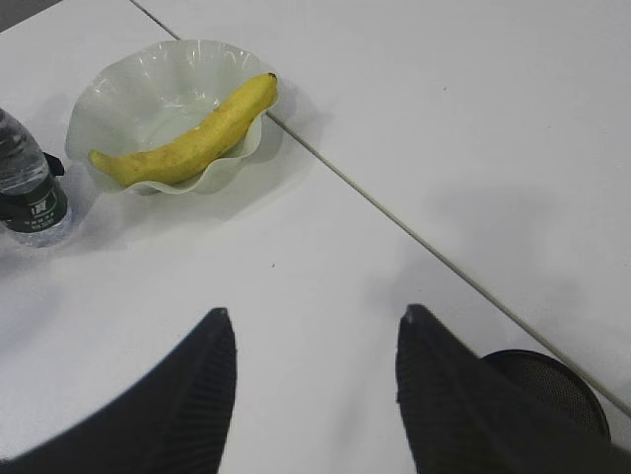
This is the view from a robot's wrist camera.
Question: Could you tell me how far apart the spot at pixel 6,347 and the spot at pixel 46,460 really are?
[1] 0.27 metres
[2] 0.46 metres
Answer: 2

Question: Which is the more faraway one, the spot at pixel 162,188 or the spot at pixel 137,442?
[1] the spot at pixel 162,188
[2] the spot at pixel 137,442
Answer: 1

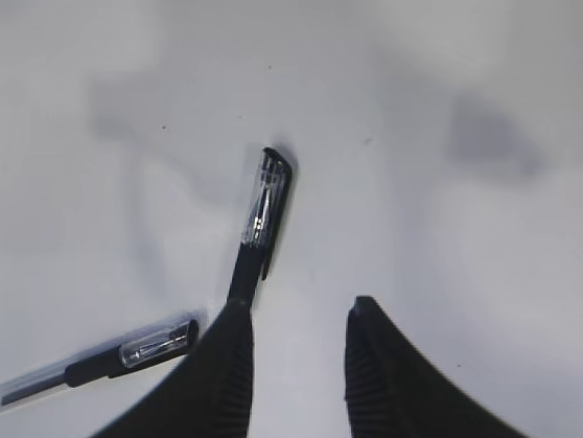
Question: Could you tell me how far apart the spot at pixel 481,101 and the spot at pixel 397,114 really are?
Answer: 0.03 metres

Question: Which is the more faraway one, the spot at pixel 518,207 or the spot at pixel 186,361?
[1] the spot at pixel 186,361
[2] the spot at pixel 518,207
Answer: 2

